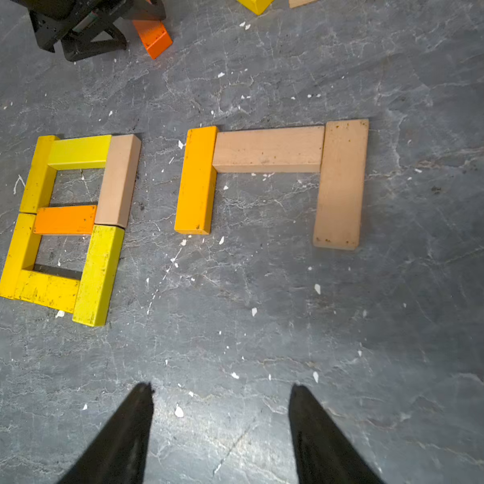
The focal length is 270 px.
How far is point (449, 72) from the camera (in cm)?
20.0
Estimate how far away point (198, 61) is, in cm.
28.9
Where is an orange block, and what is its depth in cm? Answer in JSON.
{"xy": [59, 220], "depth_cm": 29.4}
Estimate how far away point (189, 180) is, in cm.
24.3
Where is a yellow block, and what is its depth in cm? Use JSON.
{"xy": [199, 174], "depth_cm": 24.2}
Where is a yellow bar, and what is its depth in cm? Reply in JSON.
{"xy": [80, 153], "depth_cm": 30.3}
